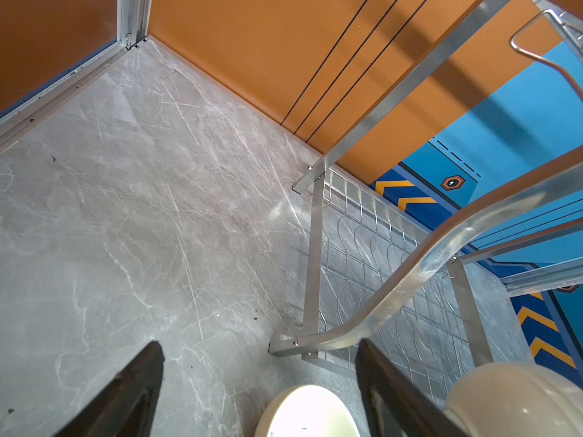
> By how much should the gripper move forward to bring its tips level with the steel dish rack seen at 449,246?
0.079 metres
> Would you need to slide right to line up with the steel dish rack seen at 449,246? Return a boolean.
true
